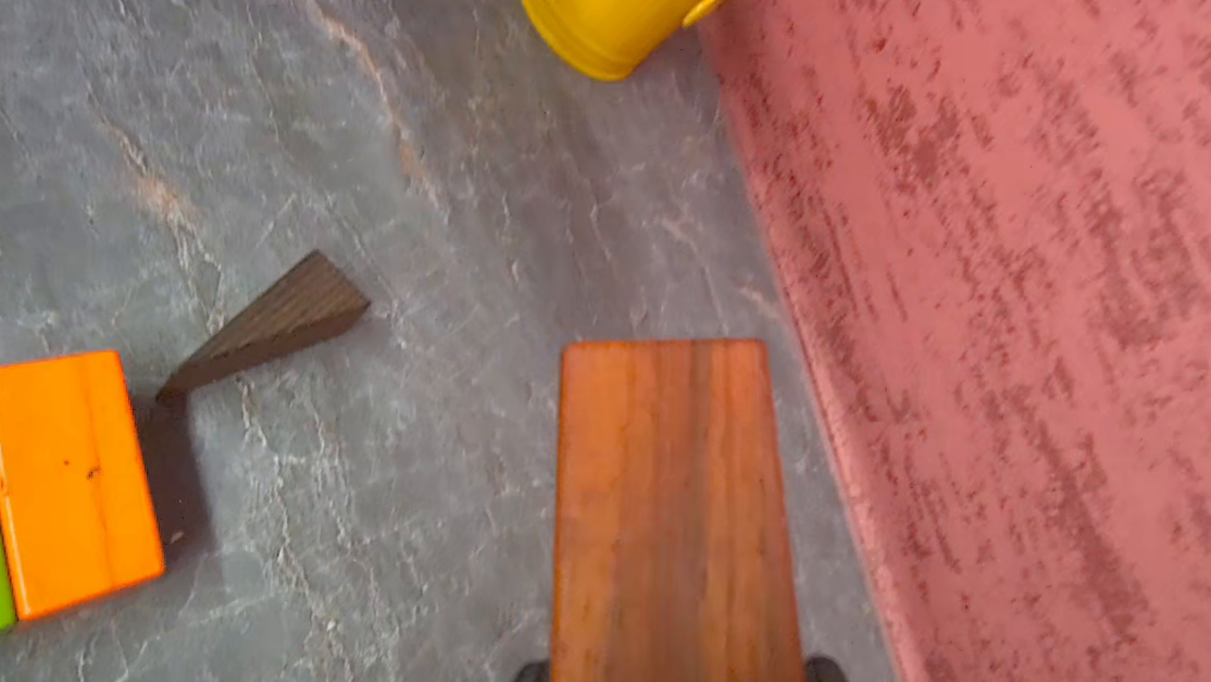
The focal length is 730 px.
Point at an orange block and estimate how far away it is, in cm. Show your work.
Position in the image: (57, 410)
Endpoints: (45, 360), (93, 598)
Apparent size = sqrt((93 - 45)**2 + (598 - 360)**2) = 243 px
Physical size ~ 5.9 cm
Distance = focal length * physical size / apparent size = 730 * 5.9 / 243 = 17.7 cm
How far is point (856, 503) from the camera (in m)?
0.479
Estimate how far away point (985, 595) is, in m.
0.424
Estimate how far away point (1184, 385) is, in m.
0.355
